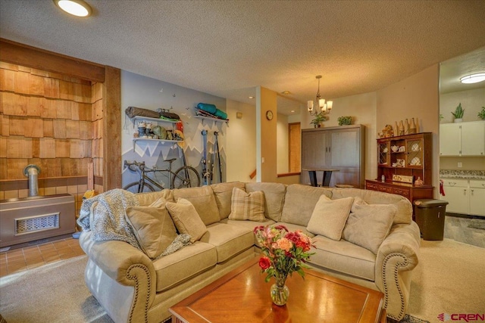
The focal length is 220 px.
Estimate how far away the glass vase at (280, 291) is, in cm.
130.4
